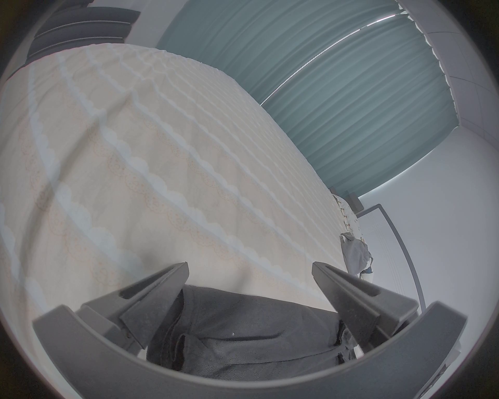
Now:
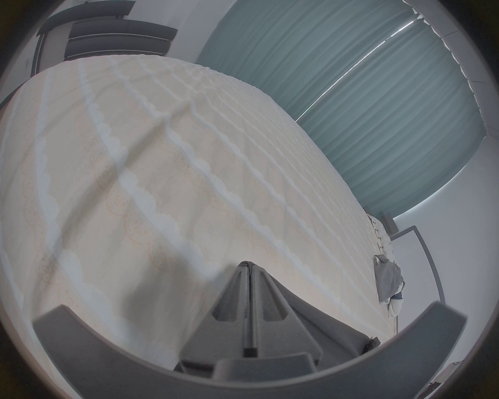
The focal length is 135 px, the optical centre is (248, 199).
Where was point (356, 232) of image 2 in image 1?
[320, 213]
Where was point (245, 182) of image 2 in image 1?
[190, 177]
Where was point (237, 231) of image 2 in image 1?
[180, 233]
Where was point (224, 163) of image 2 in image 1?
[165, 158]
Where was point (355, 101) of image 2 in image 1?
[321, 86]
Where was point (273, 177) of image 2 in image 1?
[225, 167]
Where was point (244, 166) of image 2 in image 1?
[189, 159]
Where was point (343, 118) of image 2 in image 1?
[308, 102]
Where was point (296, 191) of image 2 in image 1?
[252, 179]
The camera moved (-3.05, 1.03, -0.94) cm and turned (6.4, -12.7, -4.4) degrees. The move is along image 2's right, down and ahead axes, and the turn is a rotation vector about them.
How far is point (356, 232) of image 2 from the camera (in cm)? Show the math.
Same point in image 1: (320, 213)
Lens distortion: too large to triangulate
Depth ≈ 45.5 cm
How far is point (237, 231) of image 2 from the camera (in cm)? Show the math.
Same point in image 1: (180, 233)
Lens distortion: too large to triangulate
Depth ≈ 14.0 cm
